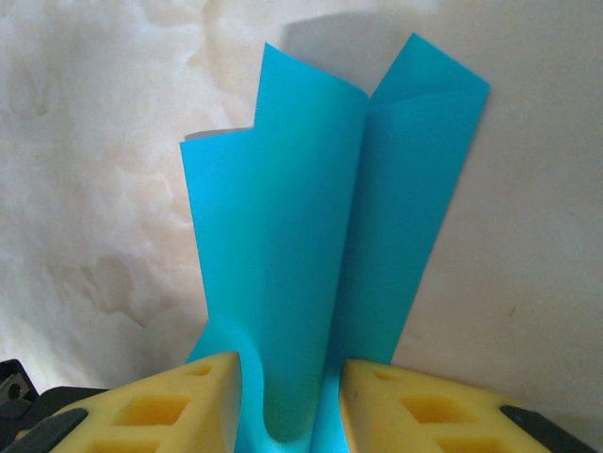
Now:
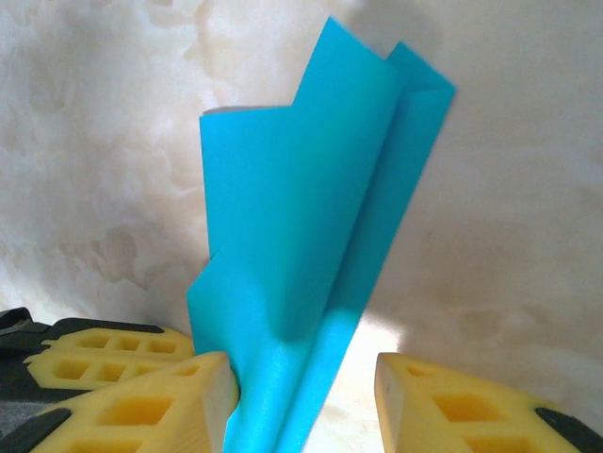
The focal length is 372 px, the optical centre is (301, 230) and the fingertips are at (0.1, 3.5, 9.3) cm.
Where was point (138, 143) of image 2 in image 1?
[133, 163]
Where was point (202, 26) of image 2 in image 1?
[210, 27]
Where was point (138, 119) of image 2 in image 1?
[133, 135]
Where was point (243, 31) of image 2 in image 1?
[263, 34]
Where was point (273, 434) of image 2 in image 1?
out of view
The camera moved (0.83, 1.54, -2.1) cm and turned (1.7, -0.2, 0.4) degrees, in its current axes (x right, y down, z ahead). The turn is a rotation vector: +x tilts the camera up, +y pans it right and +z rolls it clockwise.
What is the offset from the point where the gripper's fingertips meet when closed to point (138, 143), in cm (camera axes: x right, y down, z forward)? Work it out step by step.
In image 1: (133, 163)
Lens distortion: small
With the camera's turn undone = (133, 163) rotated by (-1.7, 0.2, -0.4) degrees = (135, 176)
Disparity in y = 176 - 143 = 33 px
Pixels from centre = 176 - 230 = -54 px
Depth = (focal length × move down - pixels from centre × move ahead) / disparity = (372 × 1.54 - (-54) × (-2.1)) / 33 = (572.88 - 113.4) / 33 = 459.48 / 33 = 13.9 cm
Right of the camera = (x - centre x) × depth / focal length = (138 - 301) × 13.9 / 372 = -6.1 cm
Down from the camera = (y - centre y) × depth / focal length = (143 - 230) × 13.9 / 372 = -3.3 cm
From the fingertips = (right, down, depth) - fingertips = (-6.1, -3.3, 13.9) - (0.1, 3.5, 9.3) = (-6.2, -6.8, 4.6) cm
Between the fingers? no
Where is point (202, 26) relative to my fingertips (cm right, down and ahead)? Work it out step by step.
In image 1: (210, 27)
Lens distortion: small
With the camera's turn undone = (210, 27) rotated by (-1.7, 0.2, -0.4) degrees = (211, 42)
Disparity in y = 42 - 26 = 16 px
Pixels from centre = 42 - 230 = -188 px
Depth = (focal length × move down - pixels from centre × move ahead) / disparity = (372 × 1.54 - (-188) × (-2.1)) / 16 = (572.88 - 394.8) / 16 = 178.08 / 16 = 11.1 cm
Right of the camera = (x - centre x) × depth / focal length = (202 - 301) × 11.1 / 372 = -3.0 cm
Down from the camera = (y - centre y) × depth / focal length = (26 - 230) × 11.1 / 372 = -6.1 cm
From the fingertips = (right, down, depth) - fingertips = (-3.0, -6.1, 11.1) - (0.1, 3.5, 9.3) = (-3.1, -9.6, 1.8) cm
Between the fingers? no
